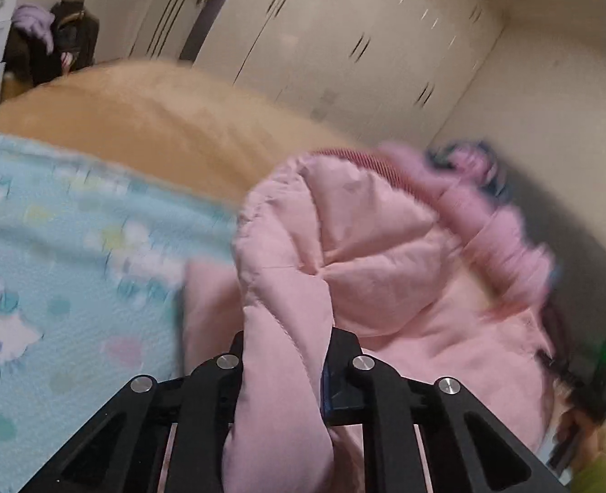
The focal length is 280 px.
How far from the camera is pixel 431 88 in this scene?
7.231 feet

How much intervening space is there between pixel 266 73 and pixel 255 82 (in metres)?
0.13

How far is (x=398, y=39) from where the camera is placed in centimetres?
188.1

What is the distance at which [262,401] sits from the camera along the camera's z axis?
0.223 feet

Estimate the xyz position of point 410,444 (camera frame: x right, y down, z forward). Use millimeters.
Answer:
(24, 44, 48)

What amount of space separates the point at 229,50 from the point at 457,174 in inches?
75.47

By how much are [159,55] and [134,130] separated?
2418 millimetres

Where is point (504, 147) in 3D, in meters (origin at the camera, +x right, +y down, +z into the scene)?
(1.684, -0.807, 1.774)

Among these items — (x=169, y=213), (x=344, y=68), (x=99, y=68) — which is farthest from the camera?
(x=344, y=68)

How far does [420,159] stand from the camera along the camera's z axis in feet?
4.81

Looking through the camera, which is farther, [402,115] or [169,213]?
[402,115]

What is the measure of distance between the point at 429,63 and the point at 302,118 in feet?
5.59

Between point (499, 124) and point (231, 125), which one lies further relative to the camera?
point (499, 124)

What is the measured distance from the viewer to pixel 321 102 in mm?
2228

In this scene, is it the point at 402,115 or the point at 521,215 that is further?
the point at 402,115

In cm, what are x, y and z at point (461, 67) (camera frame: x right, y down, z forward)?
(161.3, -177.9, 204.9)

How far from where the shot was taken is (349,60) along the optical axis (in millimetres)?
1993

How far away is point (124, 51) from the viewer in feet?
6.26

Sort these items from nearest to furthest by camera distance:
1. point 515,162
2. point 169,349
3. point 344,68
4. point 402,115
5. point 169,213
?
point 169,349, point 169,213, point 515,162, point 344,68, point 402,115

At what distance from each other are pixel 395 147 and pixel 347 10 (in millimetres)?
1395

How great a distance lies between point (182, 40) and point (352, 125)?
1.77 m

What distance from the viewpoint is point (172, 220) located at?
312mm

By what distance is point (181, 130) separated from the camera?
0.52 meters
